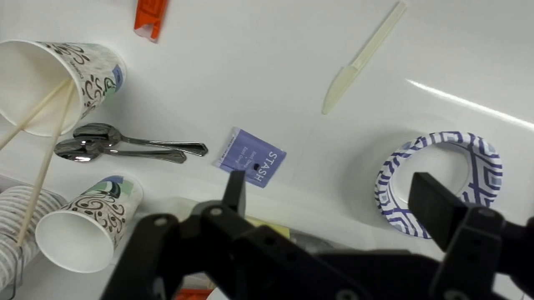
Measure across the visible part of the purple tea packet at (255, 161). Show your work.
Actual size ≈ 8.0 cm
Edges: (224, 145), (275, 172)
Apparent size = sqrt((275 - 224)^2 + (172 - 145)^2) = 58 px
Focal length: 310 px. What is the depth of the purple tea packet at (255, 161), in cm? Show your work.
Depth = focal length * actual size / apparent size = 310 * 8.0 / 58 = 42.8 cm
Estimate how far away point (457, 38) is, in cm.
34.6
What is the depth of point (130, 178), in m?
0.45
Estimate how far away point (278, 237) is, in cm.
9.3
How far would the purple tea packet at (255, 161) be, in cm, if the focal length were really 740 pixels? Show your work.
Depth = focal length * actual size / apparent size = 740 * 8.0 / 58 = 102.1 cm
